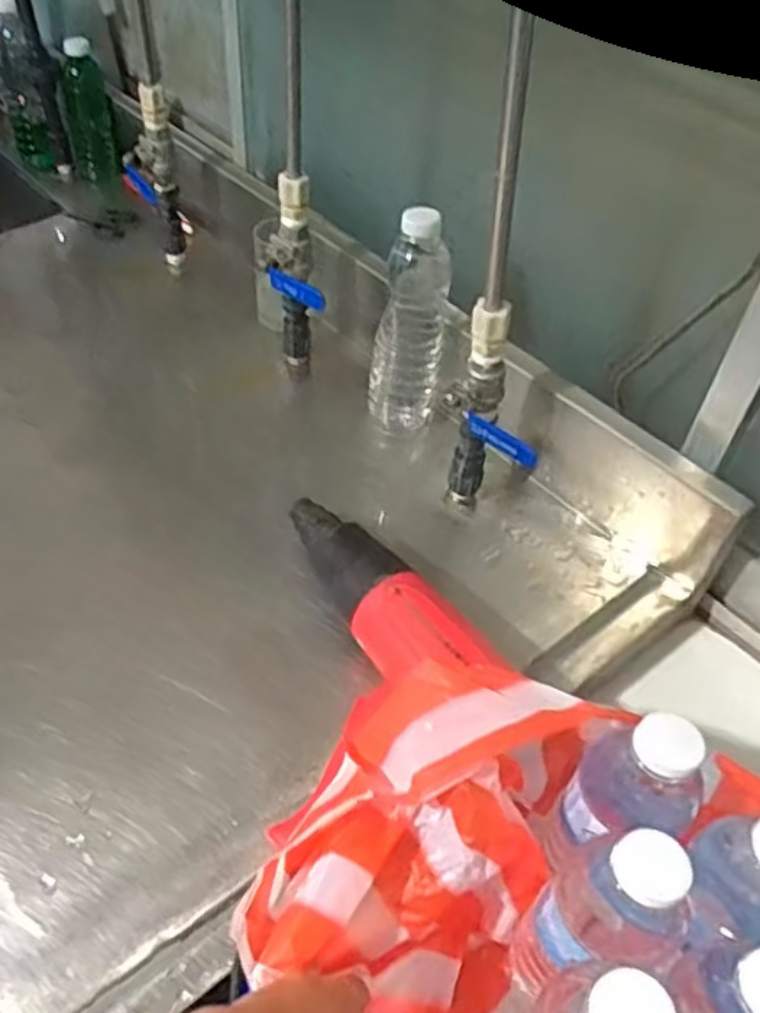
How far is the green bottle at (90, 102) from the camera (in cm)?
111.1
